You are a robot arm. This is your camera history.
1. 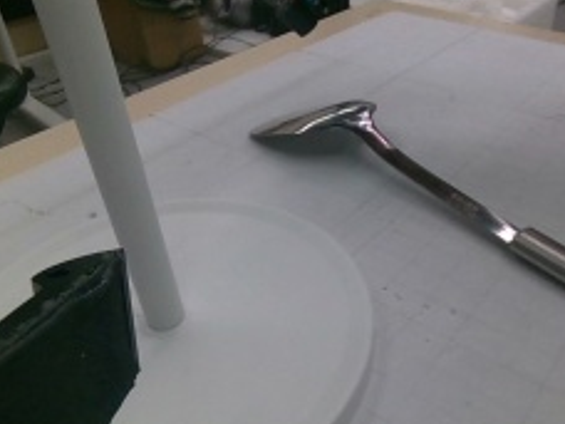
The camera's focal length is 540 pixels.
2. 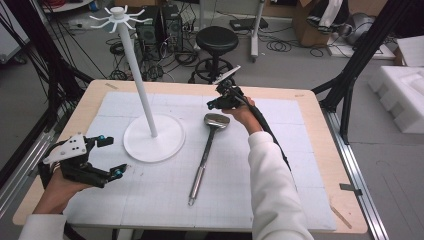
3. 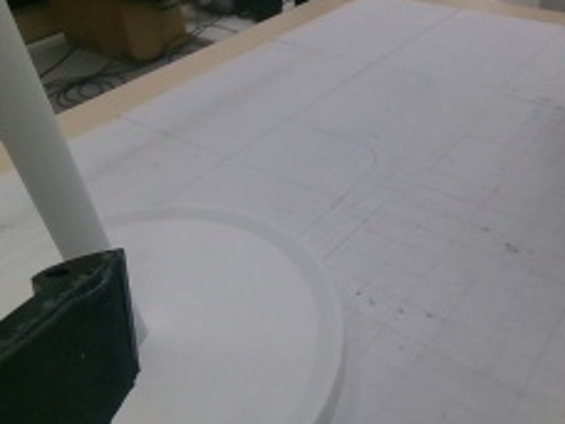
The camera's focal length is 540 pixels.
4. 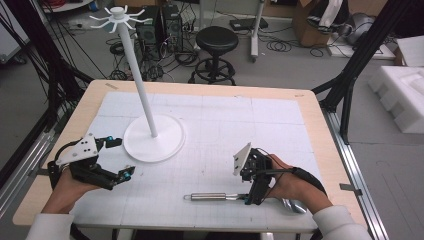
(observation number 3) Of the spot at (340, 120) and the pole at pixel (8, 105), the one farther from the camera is the spot at (340, 120).
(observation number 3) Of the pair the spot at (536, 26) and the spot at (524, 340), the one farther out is the spot at (536, 26).
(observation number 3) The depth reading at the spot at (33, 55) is 94 inches.
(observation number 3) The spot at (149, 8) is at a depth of 84 inches.
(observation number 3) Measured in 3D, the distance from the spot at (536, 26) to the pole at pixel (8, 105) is 22 inches.
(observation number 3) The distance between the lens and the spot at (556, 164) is 14 inches.
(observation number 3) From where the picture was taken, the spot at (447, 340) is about 10 inches away.
